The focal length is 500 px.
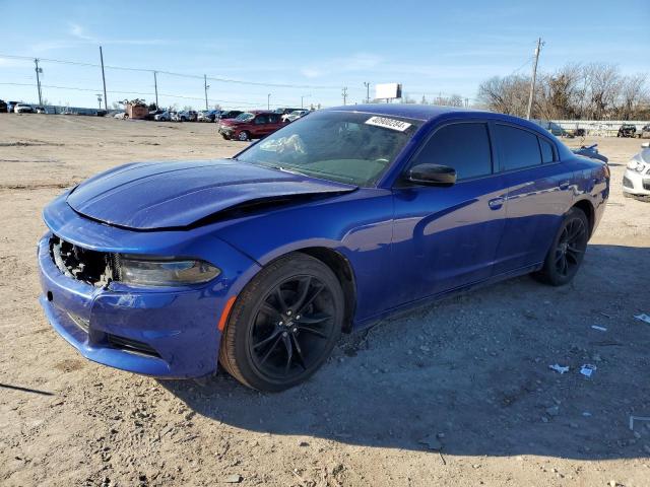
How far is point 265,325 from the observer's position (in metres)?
2.78

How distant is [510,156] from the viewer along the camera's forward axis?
13.8 ft

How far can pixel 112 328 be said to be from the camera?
7.93 feet

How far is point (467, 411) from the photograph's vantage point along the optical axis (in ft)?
9.38

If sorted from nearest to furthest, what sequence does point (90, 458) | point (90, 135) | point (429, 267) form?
point (90, 458) → point (429, 267) → point (90, 135)

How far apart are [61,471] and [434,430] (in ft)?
5.95

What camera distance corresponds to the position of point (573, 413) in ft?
9.52

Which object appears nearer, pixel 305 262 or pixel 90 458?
pixel 90 458

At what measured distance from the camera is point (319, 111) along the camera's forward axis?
4398mm

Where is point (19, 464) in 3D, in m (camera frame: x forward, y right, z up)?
(2.24, -1.37, -0.99)

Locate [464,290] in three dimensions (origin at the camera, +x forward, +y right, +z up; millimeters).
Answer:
(3877, 1084, -366)

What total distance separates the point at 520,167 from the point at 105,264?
3358 mm

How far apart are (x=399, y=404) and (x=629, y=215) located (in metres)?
7.69

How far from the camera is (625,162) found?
2042 cm

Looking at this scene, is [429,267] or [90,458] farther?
[429,267]

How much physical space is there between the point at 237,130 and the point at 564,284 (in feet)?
84.0

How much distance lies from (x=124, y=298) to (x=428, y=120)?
2415 mm

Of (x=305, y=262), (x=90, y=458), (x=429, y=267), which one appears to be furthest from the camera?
(x=429, y=267)

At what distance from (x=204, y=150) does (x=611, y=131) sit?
200 feet

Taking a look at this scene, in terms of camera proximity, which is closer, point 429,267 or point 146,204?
point 146,204

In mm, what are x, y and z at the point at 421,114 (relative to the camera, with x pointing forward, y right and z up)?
(3781, 734, 980)

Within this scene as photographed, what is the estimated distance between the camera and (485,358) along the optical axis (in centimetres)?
347

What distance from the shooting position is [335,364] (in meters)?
3.23
